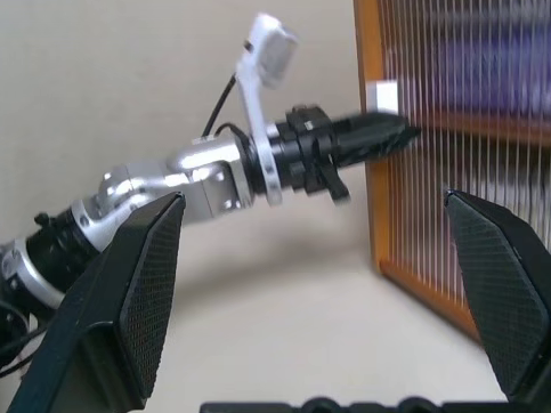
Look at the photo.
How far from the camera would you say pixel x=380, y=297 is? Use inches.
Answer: around 16.7 inches
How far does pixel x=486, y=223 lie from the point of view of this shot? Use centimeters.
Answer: around 8.9 centimeters
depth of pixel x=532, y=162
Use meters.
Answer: around 0.256 meters
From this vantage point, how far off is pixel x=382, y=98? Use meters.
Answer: around 0.368 meters
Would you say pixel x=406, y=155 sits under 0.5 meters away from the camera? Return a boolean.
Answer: true
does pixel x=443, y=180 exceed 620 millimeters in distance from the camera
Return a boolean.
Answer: false
